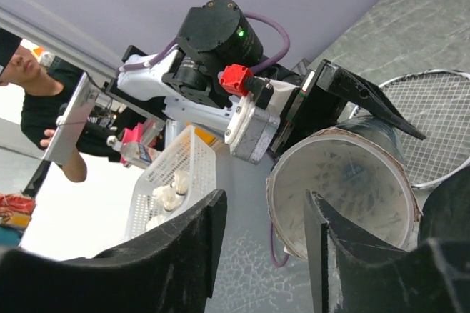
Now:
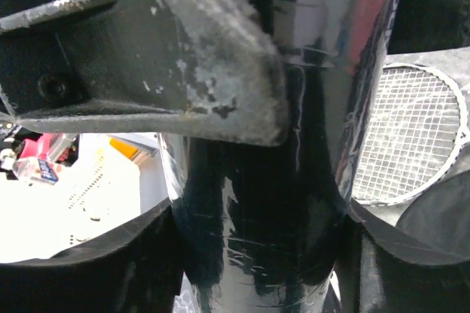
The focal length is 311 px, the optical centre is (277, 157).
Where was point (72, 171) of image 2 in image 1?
[161, 154]
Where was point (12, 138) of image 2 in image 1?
[115, 127]
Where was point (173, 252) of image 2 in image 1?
on the gripper
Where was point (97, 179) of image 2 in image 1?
[182, 162]
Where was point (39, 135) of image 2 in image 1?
[135, 125]
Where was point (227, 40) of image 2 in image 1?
moved
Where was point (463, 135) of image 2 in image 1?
out of view
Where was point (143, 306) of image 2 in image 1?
on the gripper
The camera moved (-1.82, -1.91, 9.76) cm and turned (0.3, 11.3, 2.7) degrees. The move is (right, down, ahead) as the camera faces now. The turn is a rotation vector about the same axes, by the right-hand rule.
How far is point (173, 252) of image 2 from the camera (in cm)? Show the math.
In image 1: it moves with the camera, so can't triangulate
Depth by eye ≈ 8.0 cm
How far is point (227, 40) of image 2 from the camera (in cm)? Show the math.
In image 1: it moved, so can't triangulate
Depth by eye ≈ 5.0 cm
